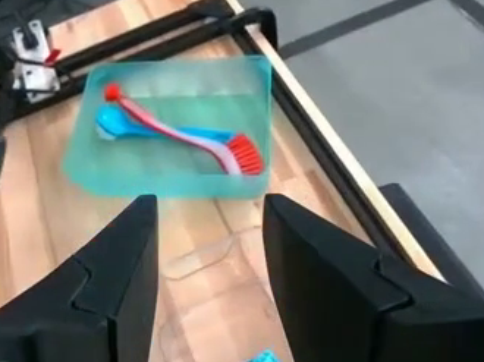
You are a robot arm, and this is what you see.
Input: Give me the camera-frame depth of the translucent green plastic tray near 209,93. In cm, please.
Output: Roughly 68.5 cm from the viewpoint.
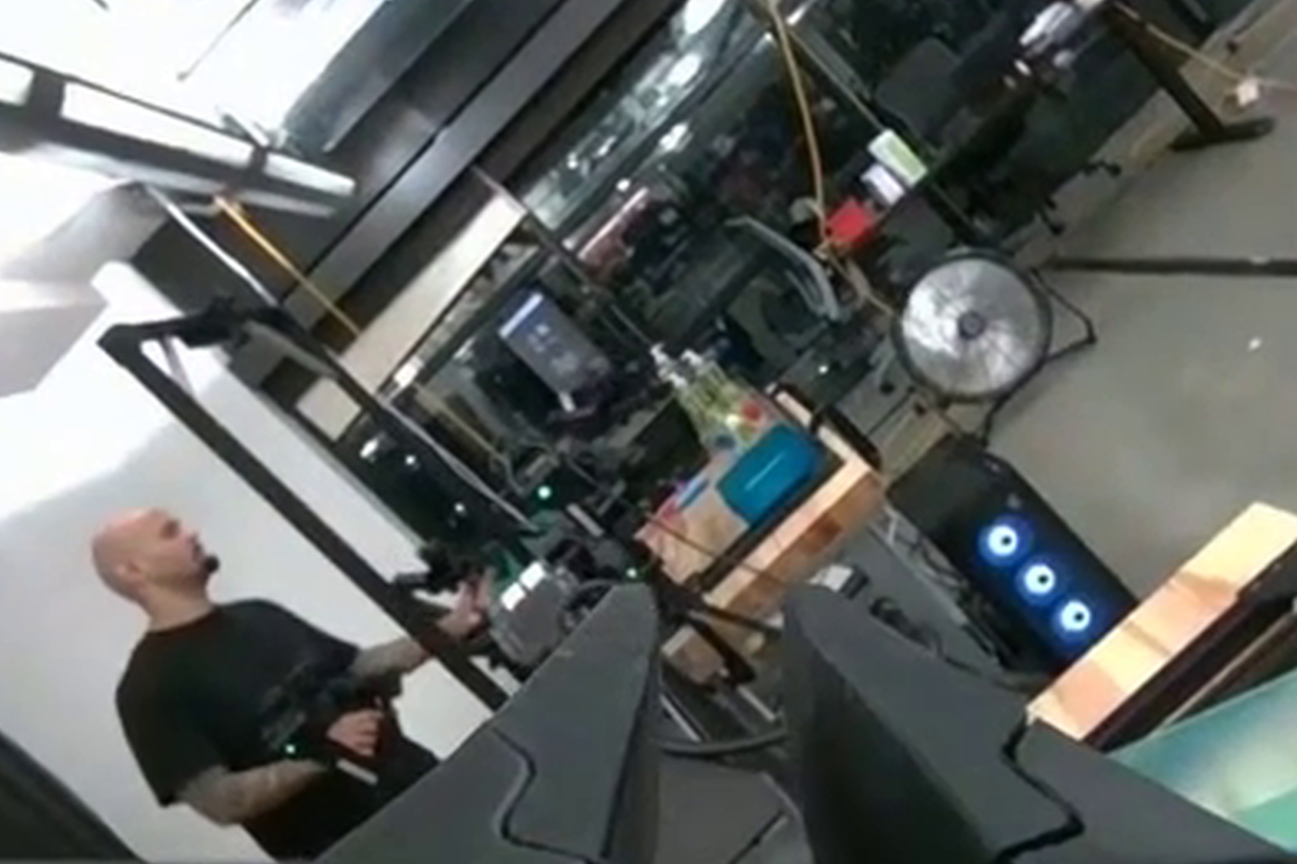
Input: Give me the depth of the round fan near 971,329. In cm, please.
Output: Roughly 371.0 cm from the viewpoint.
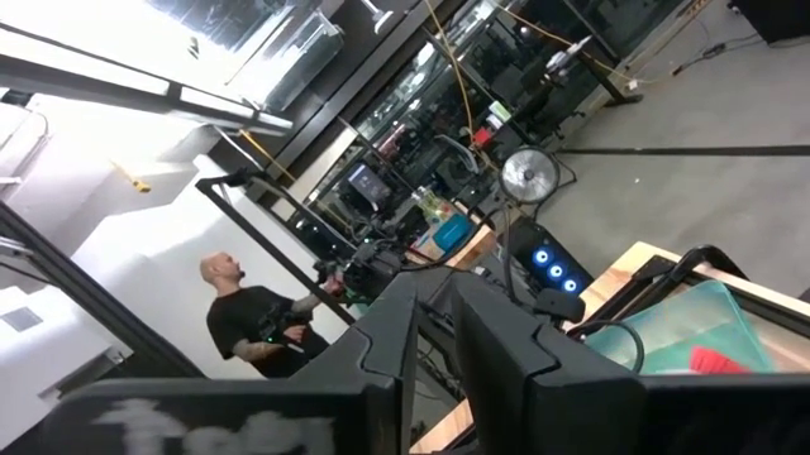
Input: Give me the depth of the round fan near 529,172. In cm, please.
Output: Roughly 370.4 cm from the viewpoint.
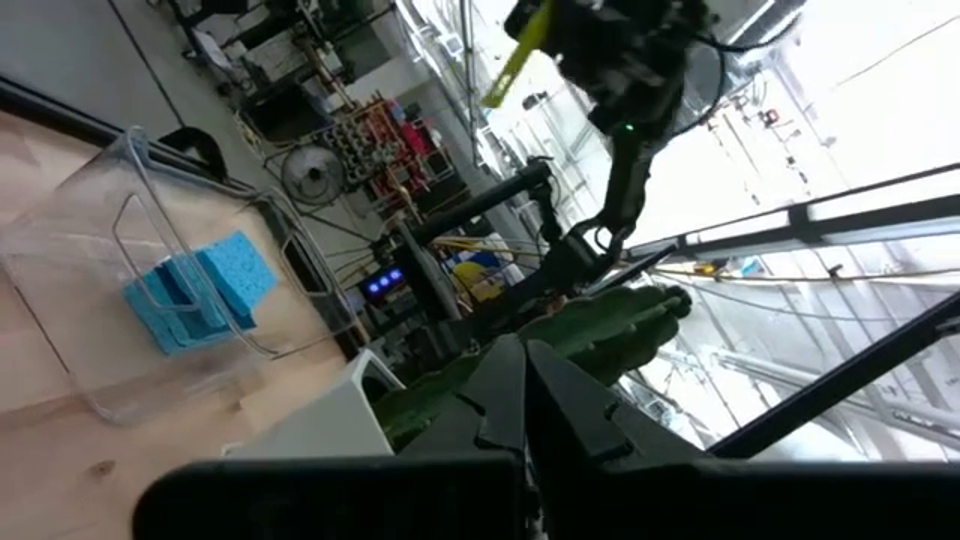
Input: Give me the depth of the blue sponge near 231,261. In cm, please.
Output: Roughly 41.6 cm from the viewpoint.
